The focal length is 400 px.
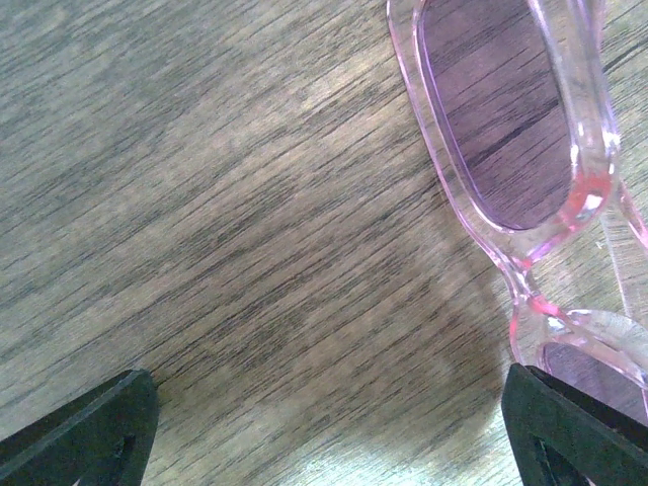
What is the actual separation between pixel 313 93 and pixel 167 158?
0.126 feet

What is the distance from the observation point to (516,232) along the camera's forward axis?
0.099 meters

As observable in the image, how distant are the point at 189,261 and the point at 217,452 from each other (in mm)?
49

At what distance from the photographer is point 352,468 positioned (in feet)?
0.332

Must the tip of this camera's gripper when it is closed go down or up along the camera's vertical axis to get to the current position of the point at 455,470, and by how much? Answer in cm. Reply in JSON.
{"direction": "down", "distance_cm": 2.4}

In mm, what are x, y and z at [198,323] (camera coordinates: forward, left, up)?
(97, 32, -19)

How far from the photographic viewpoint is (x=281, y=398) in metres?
0.099

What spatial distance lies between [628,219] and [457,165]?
0.047 metres

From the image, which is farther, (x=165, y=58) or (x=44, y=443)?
(x=165, y=58)

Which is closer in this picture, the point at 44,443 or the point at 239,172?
the point at 44,443

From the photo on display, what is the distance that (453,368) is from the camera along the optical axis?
0.330ft

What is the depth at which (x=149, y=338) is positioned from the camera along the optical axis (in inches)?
3.82

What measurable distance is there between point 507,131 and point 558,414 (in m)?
0.065

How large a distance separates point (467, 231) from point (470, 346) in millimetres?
29

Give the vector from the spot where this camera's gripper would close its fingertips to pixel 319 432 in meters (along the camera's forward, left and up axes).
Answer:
(0.005, 0.003, -0.013)

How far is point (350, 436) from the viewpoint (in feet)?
0.331

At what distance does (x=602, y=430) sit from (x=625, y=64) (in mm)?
88

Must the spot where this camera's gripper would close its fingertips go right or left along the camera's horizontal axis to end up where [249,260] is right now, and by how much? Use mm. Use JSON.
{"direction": "left", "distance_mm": 20}

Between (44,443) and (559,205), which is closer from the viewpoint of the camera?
(44,443)

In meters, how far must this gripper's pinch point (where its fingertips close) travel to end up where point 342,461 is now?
0.021

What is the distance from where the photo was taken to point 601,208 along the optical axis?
100mm

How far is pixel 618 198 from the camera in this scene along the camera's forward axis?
0.100 meters

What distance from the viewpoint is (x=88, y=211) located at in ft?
0.310

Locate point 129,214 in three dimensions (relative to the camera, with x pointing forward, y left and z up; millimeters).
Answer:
(95, 48, 8)

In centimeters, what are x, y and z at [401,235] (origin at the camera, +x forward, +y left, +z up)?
(9.8, -1.8, 0.3)
